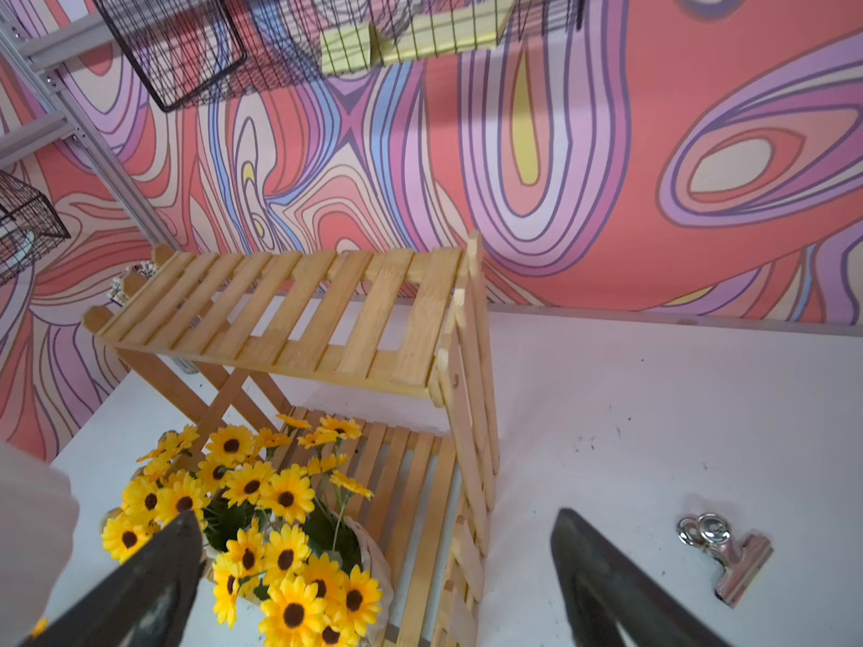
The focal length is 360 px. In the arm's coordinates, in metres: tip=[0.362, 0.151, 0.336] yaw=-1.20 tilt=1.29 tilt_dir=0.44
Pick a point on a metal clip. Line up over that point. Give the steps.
Metal clip: pixel (704, 533)
Where the gripper would land: below the image
Error right in the image ≈ 0.220 m
Error up in the image ≈ 0.082 m
Image right, in the arm's axes = (cos(yaw), sin(yaw)) = (cos(-1.20), sin(-1.20)) = (0.362, -0.932)
Image up, in the arm's axes = (-sin(yaw), cos(yaw)) = (0.932, 0.362)
Move = error right · image right + error up · image up = 0.220 · (0.362, -0.932) + 0.082 · (0.932, 0.362) = (0.156, -0.175) m
Goal = tip + move = (0.362, 0.151) + (0.156, -0.175) = (0.518, -0.024) m
Distance to move = √(0.156² + (-0.175)²) = 0.234 m
Lined up to begin with (within 0.02 m)? 0.234 ≥ 0.02, so no
